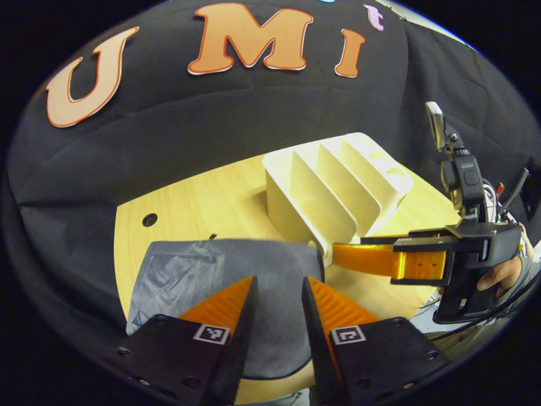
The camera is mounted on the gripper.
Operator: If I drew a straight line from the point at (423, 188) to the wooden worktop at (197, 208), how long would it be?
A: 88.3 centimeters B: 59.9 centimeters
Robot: A
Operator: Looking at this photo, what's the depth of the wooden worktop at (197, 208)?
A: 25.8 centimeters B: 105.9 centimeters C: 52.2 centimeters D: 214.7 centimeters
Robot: C
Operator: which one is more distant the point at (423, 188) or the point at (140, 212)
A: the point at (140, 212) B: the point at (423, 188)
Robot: B
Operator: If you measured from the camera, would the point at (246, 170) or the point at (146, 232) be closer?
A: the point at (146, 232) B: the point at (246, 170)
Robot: A
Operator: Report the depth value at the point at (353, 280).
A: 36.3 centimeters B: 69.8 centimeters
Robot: A
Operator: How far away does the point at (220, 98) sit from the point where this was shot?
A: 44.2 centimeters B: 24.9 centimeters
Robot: A
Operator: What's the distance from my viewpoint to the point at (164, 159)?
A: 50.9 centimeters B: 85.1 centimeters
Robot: A
